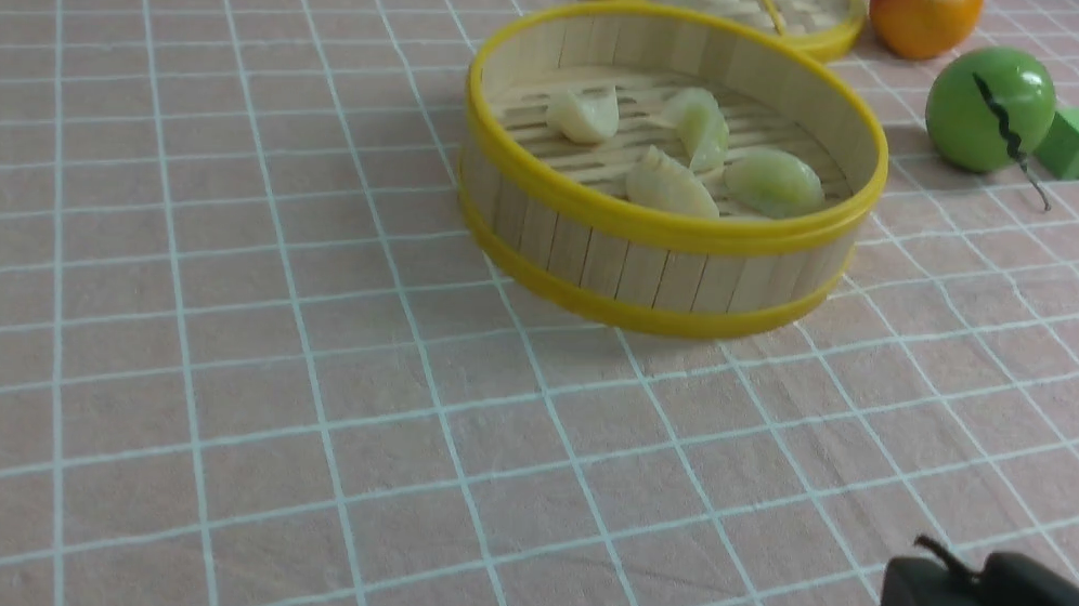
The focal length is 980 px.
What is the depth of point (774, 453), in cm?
44.6
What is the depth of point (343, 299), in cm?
46.3
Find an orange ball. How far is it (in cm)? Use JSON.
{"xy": [925, 15], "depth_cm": 73.8}
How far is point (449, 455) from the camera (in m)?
0.408
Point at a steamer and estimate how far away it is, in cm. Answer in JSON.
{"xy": [663, 235], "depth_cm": 44.5}
